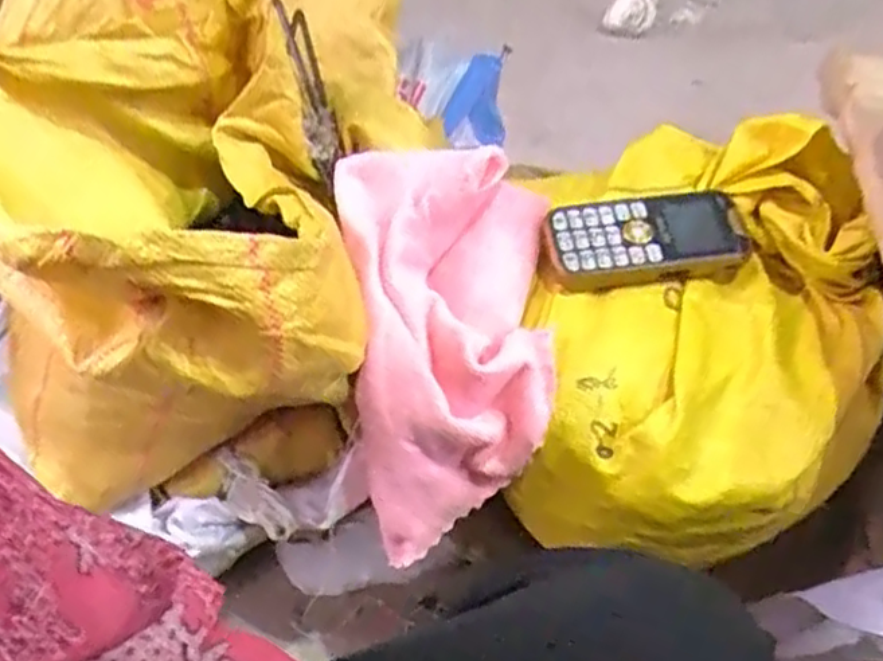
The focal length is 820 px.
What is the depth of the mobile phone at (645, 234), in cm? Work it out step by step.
Edges: (544, 255), (741, 225)
True size parallel to the image plane ≈ 12.9 cm
Size in the image = √((741 - 544)² + (255 - 225)²) = 199 px
Distance = focal length × true size / size in the image = 820 × 12.9 / 199 = 53.2 cm
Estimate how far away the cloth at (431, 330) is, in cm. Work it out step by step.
Edges: (368, 151), (408, 567)
True size parallel to the image plane ≈ 26.1 cm
Size in the image = √((408 - 368)² + (567 - 151)²) = 418 px
Distance = focal length × true size / size in the image = 820 × 26.1 / 418 = 51.2 cm
